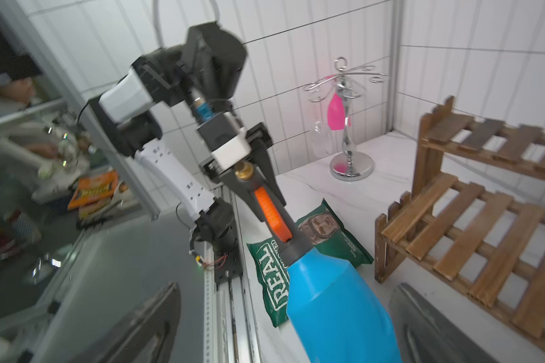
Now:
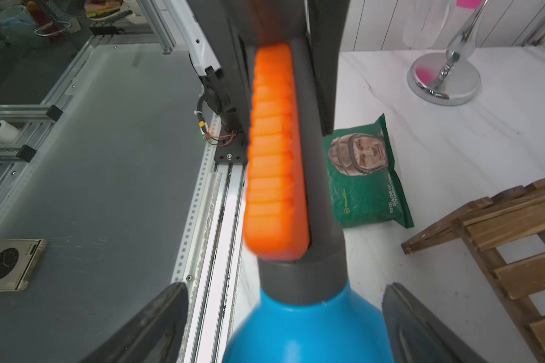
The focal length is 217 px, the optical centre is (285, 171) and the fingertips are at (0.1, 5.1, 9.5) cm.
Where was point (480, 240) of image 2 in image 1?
[392, 237]
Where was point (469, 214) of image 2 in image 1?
[380, 226]
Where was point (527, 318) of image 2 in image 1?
[432, 265]
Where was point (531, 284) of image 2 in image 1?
[425, 247]
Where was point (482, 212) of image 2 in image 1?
[388, 223]
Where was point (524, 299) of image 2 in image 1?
[426, 256]
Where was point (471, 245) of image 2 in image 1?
[391, 242]
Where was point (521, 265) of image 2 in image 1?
[417, 240]
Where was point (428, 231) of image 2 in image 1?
[376, 253]
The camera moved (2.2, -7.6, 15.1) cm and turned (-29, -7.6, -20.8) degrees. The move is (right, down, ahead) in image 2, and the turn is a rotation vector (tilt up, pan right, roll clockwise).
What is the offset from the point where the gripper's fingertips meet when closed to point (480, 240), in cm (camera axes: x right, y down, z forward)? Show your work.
Match in image 1: (392, 237)
Lens distortion: small
Without the rotation = (392, 237) rotated by (29, 7.6, 20.8) degrees = (410, 167)
Parallax in y = 167 - 240 = -73 px
Pixels from centre = 167 - 171 = -4 px
Depth = (focal length × move down - pixels from centre × move ahead) / parallax = (217 × (-7.6) - (-4) × 15.1) / (-73) = (-1649.2 - (-60.4)) / (-73) = -1588.8 / (-73) = 21.8 cm
Right of the camera ≈ 19.7 cm
Down from the camera ≈ 6.5 cm
From the fingertips = (right, down, depth) - fingertips = (19.7, 6.5, 21.8) - (0.1, 5.1, 9.5) = (19.6, 1.4, 12.3) cm
Between the fingers? no
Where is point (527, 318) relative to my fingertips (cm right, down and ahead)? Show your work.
Match in image 1: (432, 265)
Lens distortion: small
Without the rotation = (432, 265) rotated by (29, 7.6, 20.8) degrees = (430, 203)
Parallax in y = 203 - 318 = -115 px
Pixels from centre = 203 - 171 = 32 px
Depth = (focal length × move down - pixels from centre × move ahead) / parallax = (217 × (-7.6) - 32 × 15.1) / (-115) = (-1649.2 - 483.2) / (-115) = -2132.4 / (-115) = 18.5 cm
Right of the camera ≈ 20.7 cm
Down from the camera ≈ 11.7 cm
From the fingertips = (right, down, depth) - fingertips = (20.7, 11.7, 18.5) - (0.1, 5.1, 9.5) = (20.6, 6.6, 9.0) cm
Between the fingers? no
